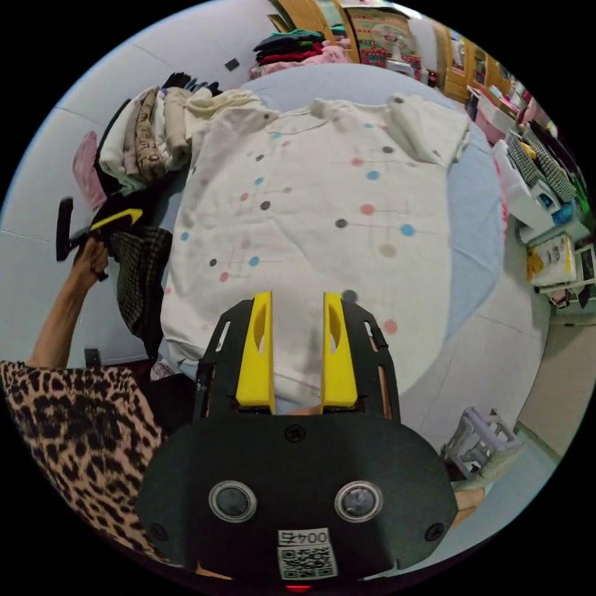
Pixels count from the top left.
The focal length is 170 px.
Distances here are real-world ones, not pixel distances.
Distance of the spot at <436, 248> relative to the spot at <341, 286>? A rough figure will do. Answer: 16 cm
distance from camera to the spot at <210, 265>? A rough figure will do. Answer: 32 cm
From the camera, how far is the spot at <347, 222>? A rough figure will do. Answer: 25 cm
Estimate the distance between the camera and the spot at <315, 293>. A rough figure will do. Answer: 26 cm
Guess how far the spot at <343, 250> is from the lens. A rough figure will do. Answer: 25 cm
